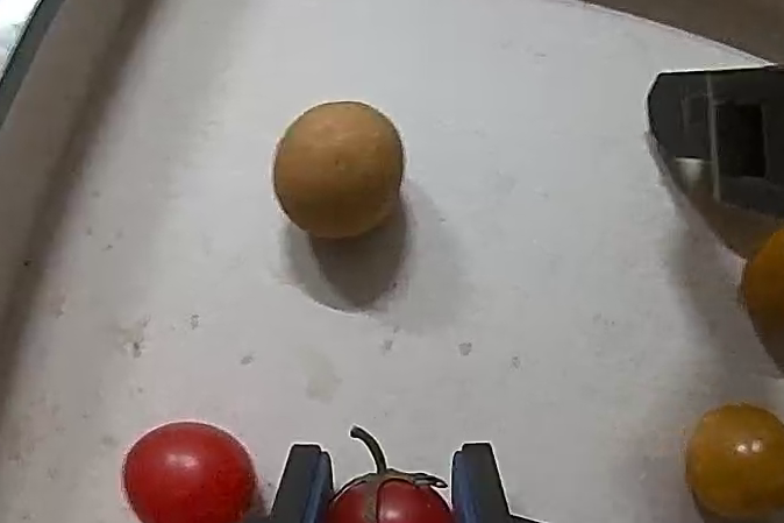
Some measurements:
[request] With the gripper opened to 10 mm, will the brown fruit at pixel x=339, y=165 fit between the fingers? Return a boolean.
[reply] false
[request] How far away does the red tomato at pixel x=190, y=481 sit from the point where this was shot?
[reply] 112 mm
[request] How far away from the viewer does the brown fruit at pixel x=339, y=165 sit?
[reply] 129 mm
